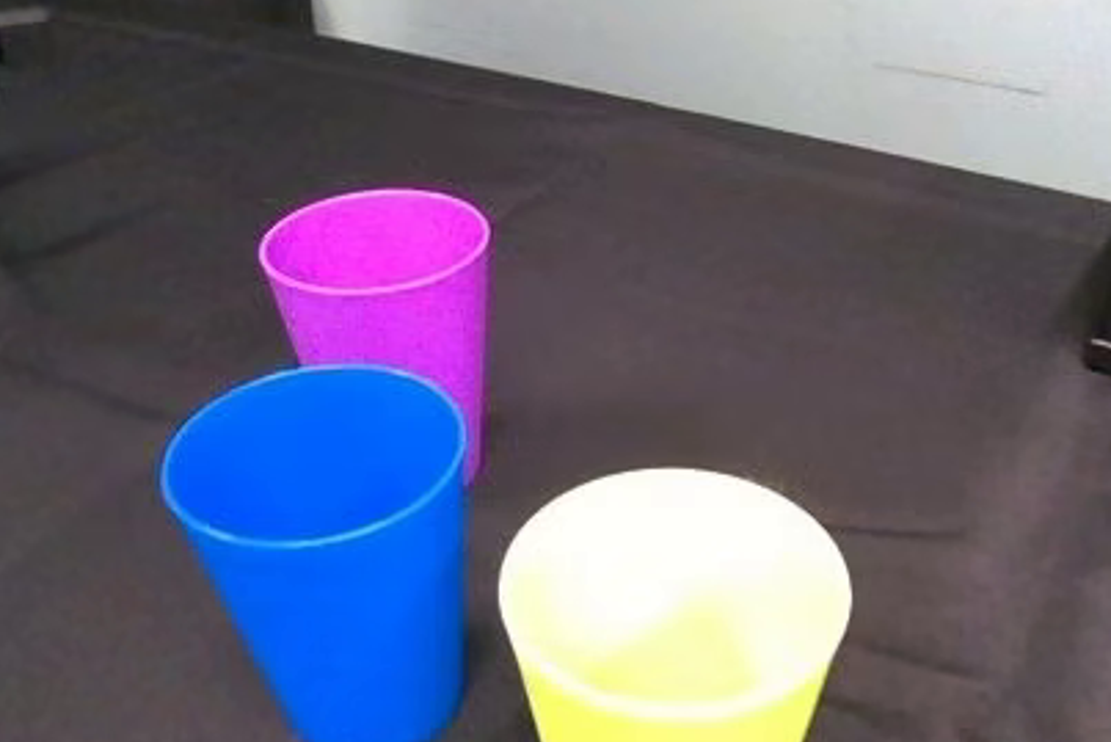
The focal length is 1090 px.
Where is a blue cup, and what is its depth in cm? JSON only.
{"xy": [315, 495], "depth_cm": 27.0}
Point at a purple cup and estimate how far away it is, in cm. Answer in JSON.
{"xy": [326, 257], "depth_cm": 32.7}
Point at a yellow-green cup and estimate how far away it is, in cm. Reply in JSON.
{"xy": [676, 602], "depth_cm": 23.1}
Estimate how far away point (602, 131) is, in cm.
56.8
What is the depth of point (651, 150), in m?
0.548
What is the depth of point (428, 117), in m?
0.588
